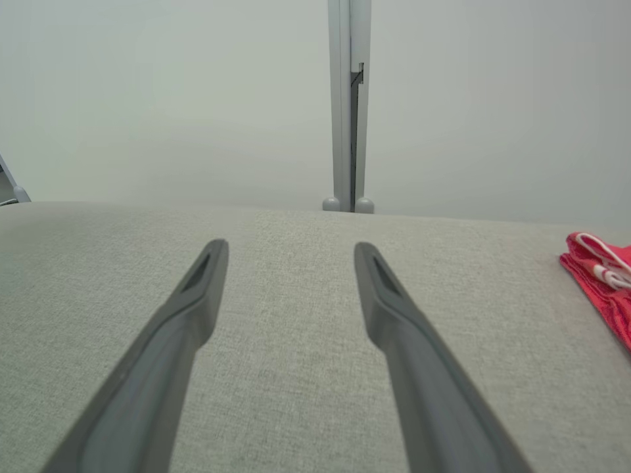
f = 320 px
Tell which is farther away: the point at [334, 405] or the point at [350, 90].
the point at [350, 90]

How far away from the viewer does the point at [294, 192] sit?
70.5 centimetres

How far does the camera sit from the point at [429, 61]?
52.3 centimetres

Is it the point at [609, 357] or the point at [118, 260] that's farther from the camera?
the point at [118, 260]

How far away from the viewer does the point at [427, 71] sit?
53.1 centimetres

